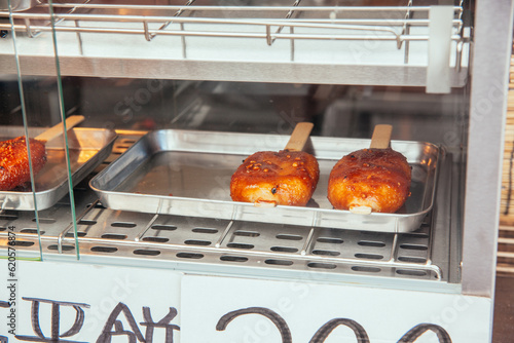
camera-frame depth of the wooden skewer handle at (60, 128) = 0.645 meters
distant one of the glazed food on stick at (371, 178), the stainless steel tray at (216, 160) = the stainless steel tray
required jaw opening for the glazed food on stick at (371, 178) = 0.064 meters
